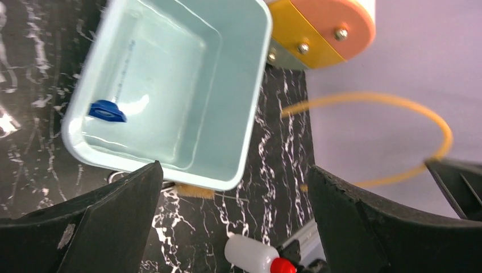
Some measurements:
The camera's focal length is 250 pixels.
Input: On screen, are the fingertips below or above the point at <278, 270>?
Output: above
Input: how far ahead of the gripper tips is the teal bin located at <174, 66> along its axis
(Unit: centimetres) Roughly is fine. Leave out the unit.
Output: 29
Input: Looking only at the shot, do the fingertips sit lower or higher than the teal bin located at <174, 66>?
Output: lower
